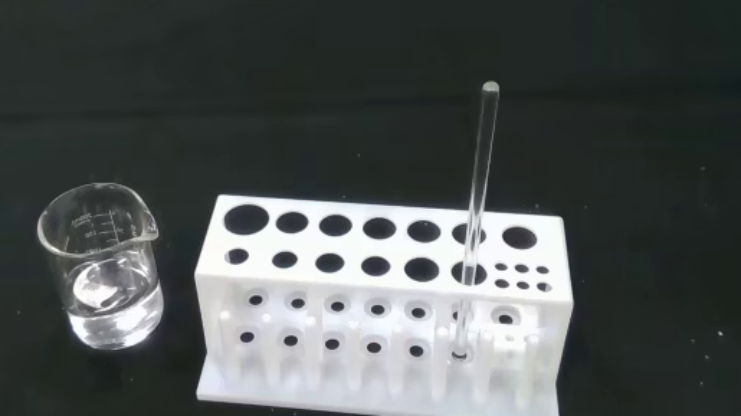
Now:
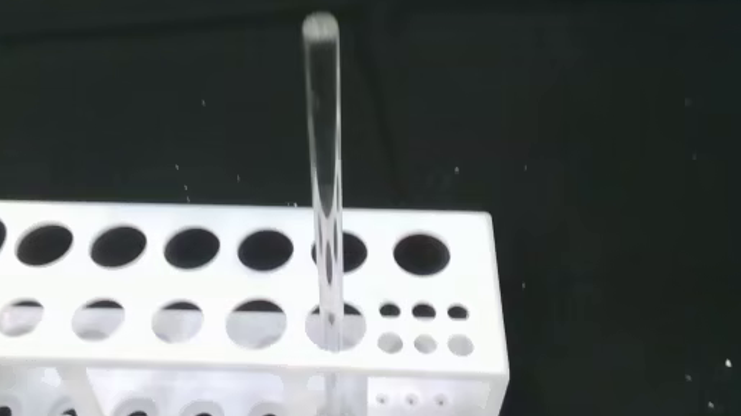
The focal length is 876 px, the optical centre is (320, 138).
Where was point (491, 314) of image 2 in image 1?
[562, 271]
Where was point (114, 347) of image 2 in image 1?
[341, 277]
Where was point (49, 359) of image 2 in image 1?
[305, 282]
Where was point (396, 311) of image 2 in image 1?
[505, 267]
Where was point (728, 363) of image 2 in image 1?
[720, 332]
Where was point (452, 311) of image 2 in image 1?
[539, 269]
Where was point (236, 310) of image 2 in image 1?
[409, 262]
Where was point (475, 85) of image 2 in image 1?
[549, 150]
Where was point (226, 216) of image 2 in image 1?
[398, 212]
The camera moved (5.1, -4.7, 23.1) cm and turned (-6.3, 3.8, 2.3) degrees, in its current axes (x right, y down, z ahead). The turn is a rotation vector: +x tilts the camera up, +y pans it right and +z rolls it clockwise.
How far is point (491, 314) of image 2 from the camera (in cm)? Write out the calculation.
In image 1: (562, 271)
Lens distortion: small
With the camera's turn undone = (562, 271) rotated by (6.3, -3.8, -2.3) degrees = (501, 164)
Shift in y = 164 - 314 = -150 px
Pixels from centre = 164 - 138 = 26 px
Depth = (focal length · move down - pixels from centre · move ahead) / shift = (876 · (-4.7) - 26 · 23.1) / (-150) = (-4117.2 - 600.6) / (-150) = -4717.8 / (-150) = 31.5 cm
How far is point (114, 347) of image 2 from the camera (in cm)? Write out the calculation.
In image 1: (341, 277)
Lens distortion: small
With the camera's turn undone = (341, 277) rotated by (6.3, -3.8, -2.3) degrees = (287, 180)
Shift in x = 287 - 114 = 173 px
Pixels from centre = 287 - 320 = -33 px
Depth = (focal length · move right - pixels from centre · move ahead) / shift = (876 · 5.1 - (-33) · 23.1) / 173 = (4467.6 - (-762.3)) / 173 = 5229.9 / 173 = 30.2 cm
